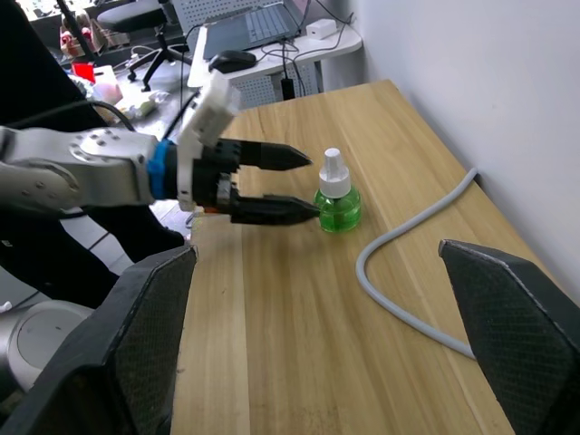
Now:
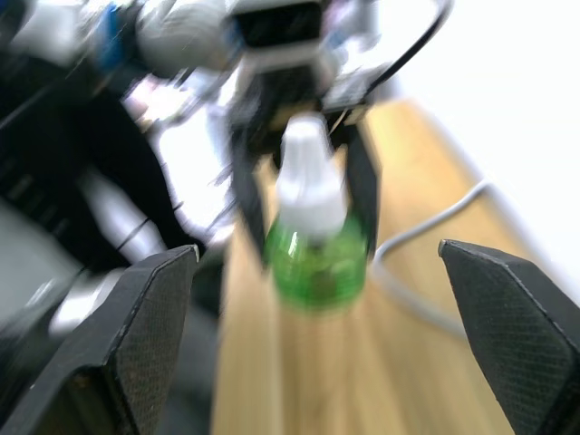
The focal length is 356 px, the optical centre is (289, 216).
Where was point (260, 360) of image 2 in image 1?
[223, 402]
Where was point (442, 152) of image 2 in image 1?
[426, 137]
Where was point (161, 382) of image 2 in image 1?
on the gripper
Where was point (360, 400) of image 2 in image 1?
out of view
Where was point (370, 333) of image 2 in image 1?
[355, 359]
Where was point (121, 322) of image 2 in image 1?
on the gripper
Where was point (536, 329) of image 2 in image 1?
on the gripper
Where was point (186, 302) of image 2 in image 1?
on the gripper
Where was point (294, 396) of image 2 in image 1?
out of view
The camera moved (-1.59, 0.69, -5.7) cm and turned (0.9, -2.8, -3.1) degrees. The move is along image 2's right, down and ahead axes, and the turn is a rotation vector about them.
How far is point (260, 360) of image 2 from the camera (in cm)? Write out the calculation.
Match in image 1: (223, 402)
Lens distortion: small
With the camera's turn undone = (223, 402) rotated by (-0.9, 2.8, 3.1) degrees = (230, 404)
Disparity in y = 404 - 360 = 44 px
Pixels from centre = 404 - 216 = 188 px
Depth = (focal length * move down - pixels from centre * move ahead) / disparity = (356 * 0.69 - 188 * (-5.7)) / 44 = (245.64 - (-1071.6)) / 44 = 1317.24 / 44 = 29.9 cm
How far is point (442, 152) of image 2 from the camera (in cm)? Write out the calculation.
Match in image 1: (426, 137)
Lens distortion: small
With the camera's turn undone = (426, 137) rotated by (-0.9, 2.8, 3.1) degrees = (450, 149)
Disparity in x = 450 - 442 = 8 px, too small to triangulate
Estimated depth ≈ 48.4 cm
